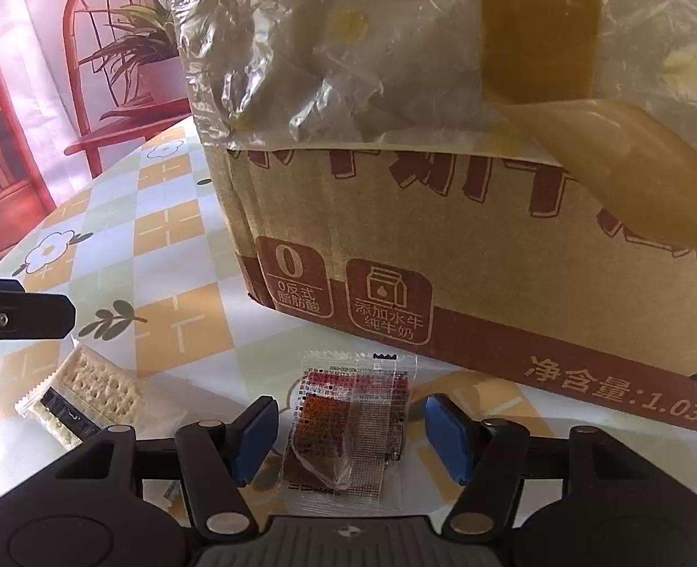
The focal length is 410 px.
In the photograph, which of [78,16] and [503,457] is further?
[78,16]

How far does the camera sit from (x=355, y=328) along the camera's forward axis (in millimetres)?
186

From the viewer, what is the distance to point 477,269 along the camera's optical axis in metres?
0.13

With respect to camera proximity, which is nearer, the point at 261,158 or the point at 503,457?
the point at 503,457

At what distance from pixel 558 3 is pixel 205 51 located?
110 mm

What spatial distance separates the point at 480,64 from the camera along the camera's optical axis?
0.09m

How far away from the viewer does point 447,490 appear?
0.454ft

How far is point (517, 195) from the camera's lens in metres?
0.11

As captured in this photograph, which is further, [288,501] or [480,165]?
[288,501]

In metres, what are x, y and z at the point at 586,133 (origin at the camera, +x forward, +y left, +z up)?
(0.066, -0.045, 0.029)

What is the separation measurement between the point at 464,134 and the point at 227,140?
0.08 m

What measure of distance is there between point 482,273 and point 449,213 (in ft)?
0.08

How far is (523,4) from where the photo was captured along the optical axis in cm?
7.3

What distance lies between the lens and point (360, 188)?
133mm

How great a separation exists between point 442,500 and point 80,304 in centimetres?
24.2

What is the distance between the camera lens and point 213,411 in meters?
0.17

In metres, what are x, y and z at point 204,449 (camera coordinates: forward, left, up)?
(0.079, 0.030, -0.035)

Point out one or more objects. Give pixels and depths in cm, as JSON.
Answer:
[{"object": "tan plastic bag", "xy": [352, 75], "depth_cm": 10.5}]
